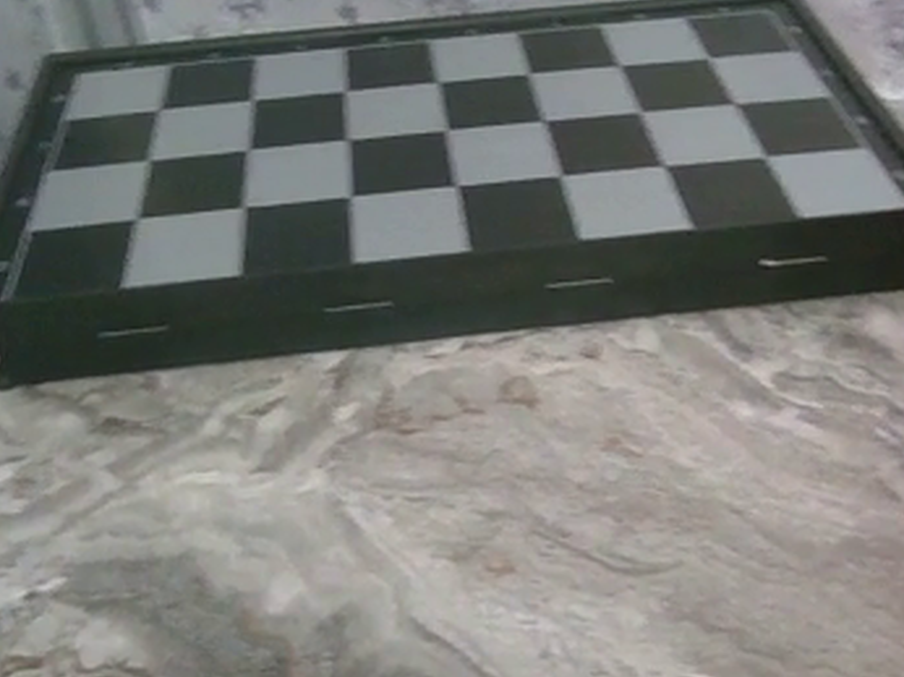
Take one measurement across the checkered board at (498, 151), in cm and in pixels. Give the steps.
True size ≈ 34.5 cm
Opposite edges: (4, 198), (878, 116)
Size in the image = sqrt((878 - 4)^2 + (198 - 116)^2) = 878 px
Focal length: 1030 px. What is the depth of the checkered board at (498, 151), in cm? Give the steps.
Depth = focal length * true size / size in the image = 1030 * 34.5 / 878 = 40.5 cm
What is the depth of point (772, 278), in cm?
38.2
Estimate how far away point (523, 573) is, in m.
0.311
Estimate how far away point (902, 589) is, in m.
0.301
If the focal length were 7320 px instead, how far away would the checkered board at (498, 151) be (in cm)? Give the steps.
Depth = focal length * true size / size in the image = 7320 * 34.5 / 878 = 287.6 cm
